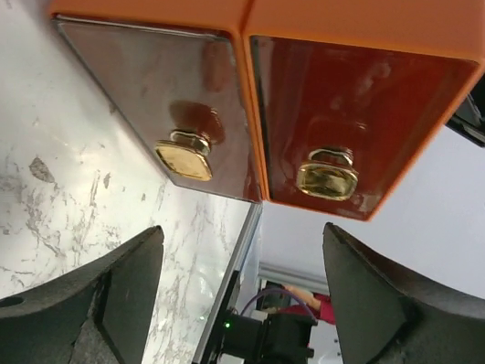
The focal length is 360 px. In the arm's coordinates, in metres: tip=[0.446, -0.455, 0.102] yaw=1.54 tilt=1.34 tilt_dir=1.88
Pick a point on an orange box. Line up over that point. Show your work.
Orange box: pixel (366, 57)
Going straight down, the gripper lands at: (70, 205)
Offset right in the image ≈ 0.004 m
Offset up in the image ≈ 0.071 m
Image right, in the arm's axes = (cos(yaw), sin(yaw)) = (cos(1.54), sin(1.54)) = (0.031, 1.000)
Image up, in the arm's axes = (-sin(yaw), cos(yaw)) = (-1.000, 0.031)
Move = offset right * image right + offset up * image up = 0.004 * (0.031, 1.000) + 0.071 * (-1.000, 0.031) = (-0.071, 0.006) m
Target = tip + move = (0.446, -0.455) + (-0.071, 0.006) = (0.375, -0.449) m
Distance to move = sqrt((-0.071)^2 + 0.006^2) = 0.071 m
Lined up before moving (within 0.02 m)? 0.071 >= 0.02, so no
